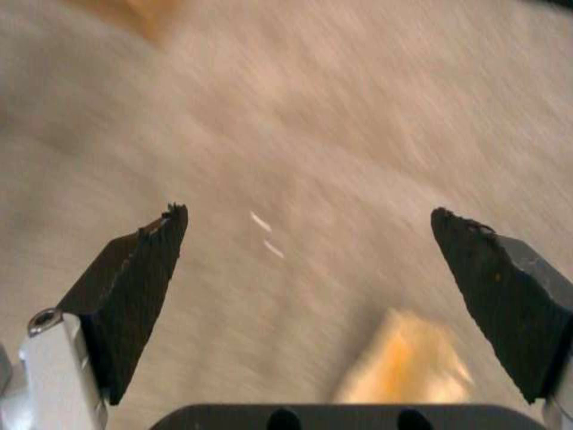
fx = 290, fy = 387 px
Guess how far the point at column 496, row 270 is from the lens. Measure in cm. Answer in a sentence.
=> The distance from the camera to the point at column 496, row 270 is 8.7 cm.
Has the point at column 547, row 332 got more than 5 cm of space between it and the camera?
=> Yes.
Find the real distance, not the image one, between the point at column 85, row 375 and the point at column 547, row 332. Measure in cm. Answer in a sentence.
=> From the point at column 85, row 375 to the point at column 547, row 332 it is 10.8 cm.
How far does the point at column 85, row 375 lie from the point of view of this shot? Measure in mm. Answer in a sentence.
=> The distance from the camera to the point at column 85, row 375 is 61 mm.
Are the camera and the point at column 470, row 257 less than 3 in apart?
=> No.
